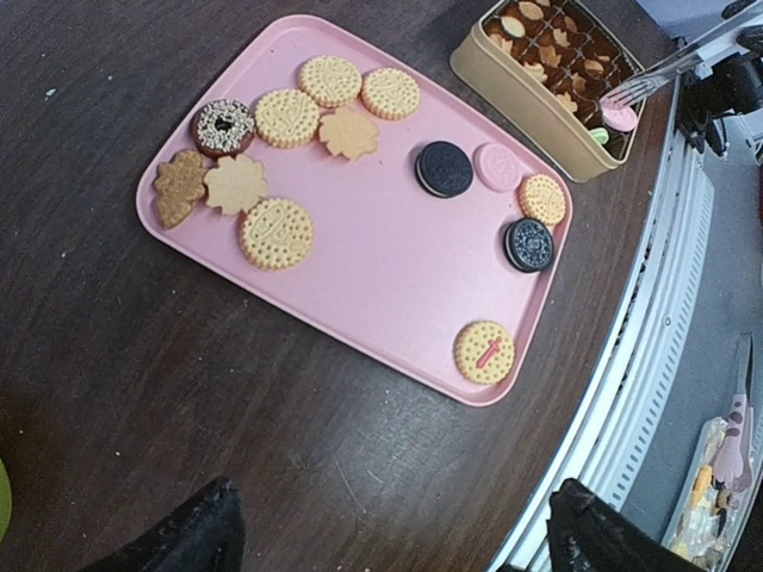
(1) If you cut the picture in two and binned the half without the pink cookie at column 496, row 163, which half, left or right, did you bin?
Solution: left
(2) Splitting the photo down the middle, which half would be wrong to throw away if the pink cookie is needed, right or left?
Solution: right
